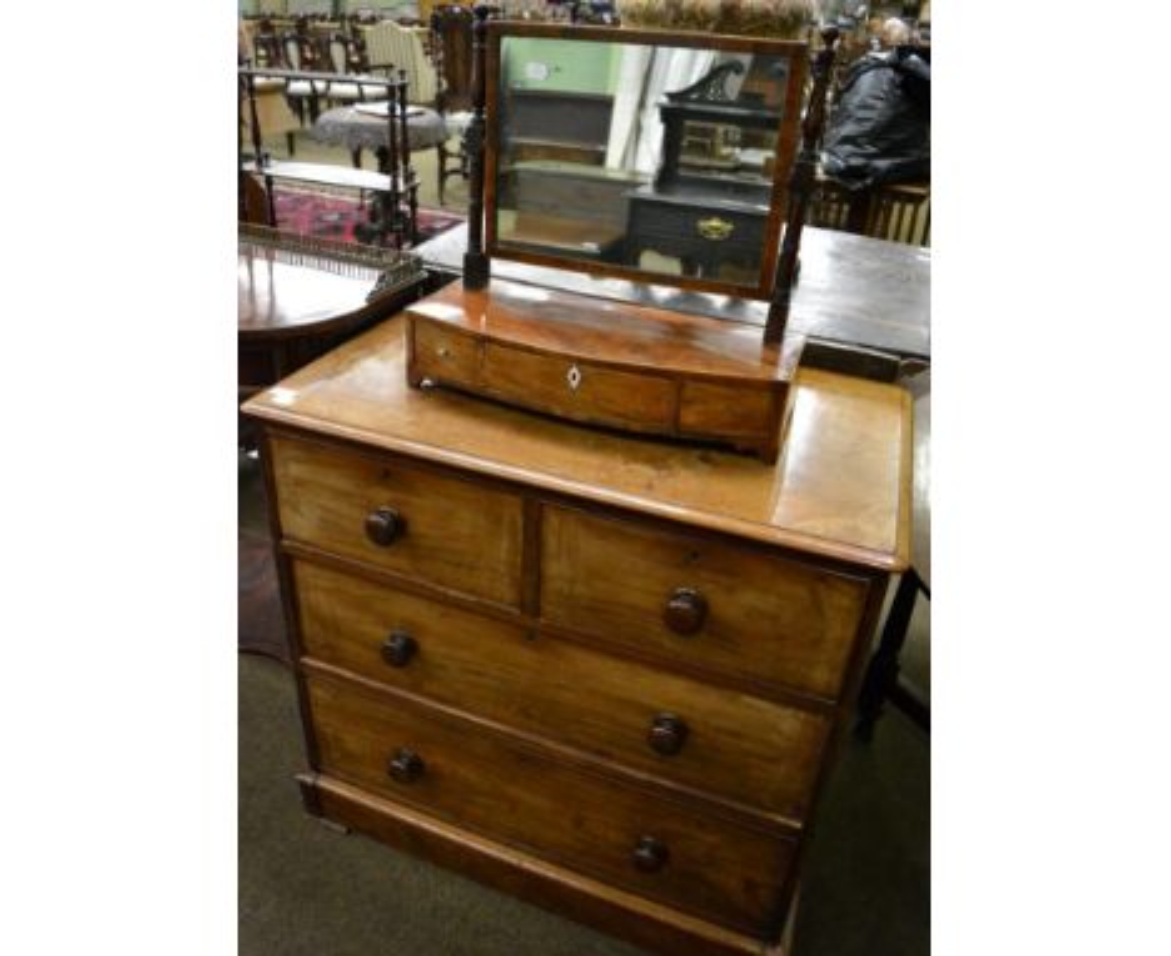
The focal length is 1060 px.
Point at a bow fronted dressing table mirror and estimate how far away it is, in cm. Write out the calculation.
Pixel: (629, 216)
Edges: (609, 426), (654, 31)
Apparent span = √((654 − 609)² + (426 − 31)²) = 398 px
Real span ≈ 60.7 cm
Depth = focal length × real span / apparent span = 1060 × 60.7 / 398 = 161.7 cm
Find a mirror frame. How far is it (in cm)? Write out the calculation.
Pixel: (656, 41)
Edges: (486, 116), (791, 168)
Apparent span = √((791 − 486)² + (168 − 116)²) = 309 px
Real span ≈ 44.5 cm
Depth = focal length × real span / apparent span = 1060 × 44.5 / 309 = 152.7 cm
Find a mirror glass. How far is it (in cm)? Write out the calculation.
Pixel: (641, 153)
Edges: (489, 136), (786, 168)
Apparent span = √((786 − 489)² + (168 − 136)²) = 299 px
Real span ≈ 46.0 cm
Depth = focal length × real span / apparent span = 1060 × 46.0 / 299 = 163.1 cm
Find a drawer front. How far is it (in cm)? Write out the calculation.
Pixel: (566, 694)
Edges: (301, 604), (811, 774)
Apparent span = √((811 − 301)² + (774 − 604)²) = 538 px
Real span ≈ 89.3 cm
Depth = focal length × real span / apparent span = 1060 × 89.3 / 538 = 175.9 cm
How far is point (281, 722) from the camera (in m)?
2.489
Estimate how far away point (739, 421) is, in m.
1.530
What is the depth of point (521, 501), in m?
1.587
